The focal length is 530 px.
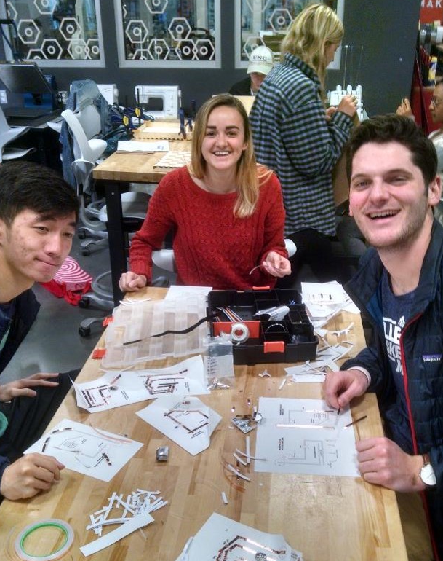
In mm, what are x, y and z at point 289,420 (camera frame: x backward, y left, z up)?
(-1236, -158, -327)

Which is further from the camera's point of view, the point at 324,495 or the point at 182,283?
the point at 182,283

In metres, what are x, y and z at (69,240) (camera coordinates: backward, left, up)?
(-1.32, 0.38, 0.10)

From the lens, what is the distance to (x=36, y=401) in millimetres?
1661

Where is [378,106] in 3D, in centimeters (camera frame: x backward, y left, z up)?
(-529, -157, 173)

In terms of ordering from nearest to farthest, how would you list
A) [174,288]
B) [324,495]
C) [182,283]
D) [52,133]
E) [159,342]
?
[324,495], [159,342], [174,288], [182,283], [52,133]

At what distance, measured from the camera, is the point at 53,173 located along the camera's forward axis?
1310mm

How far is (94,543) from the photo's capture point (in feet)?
3.07

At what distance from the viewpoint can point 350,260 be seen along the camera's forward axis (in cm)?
323

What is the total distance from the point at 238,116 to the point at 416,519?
4.82ft

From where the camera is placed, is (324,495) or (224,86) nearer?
(324,495)

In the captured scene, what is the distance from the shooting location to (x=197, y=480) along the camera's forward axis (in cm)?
107

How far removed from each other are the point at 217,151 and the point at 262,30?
12.3ft

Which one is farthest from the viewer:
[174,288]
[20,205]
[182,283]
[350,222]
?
[350,222]

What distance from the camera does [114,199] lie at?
2926mm

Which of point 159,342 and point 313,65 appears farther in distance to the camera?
point 313,65

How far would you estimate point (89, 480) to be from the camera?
107cm

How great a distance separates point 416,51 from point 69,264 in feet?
12.6

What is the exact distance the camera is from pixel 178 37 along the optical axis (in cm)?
542

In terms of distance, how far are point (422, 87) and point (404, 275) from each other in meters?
4.36

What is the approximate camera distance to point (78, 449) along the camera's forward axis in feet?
3.77

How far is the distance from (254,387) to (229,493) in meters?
0.35

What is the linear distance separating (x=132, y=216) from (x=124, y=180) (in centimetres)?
31
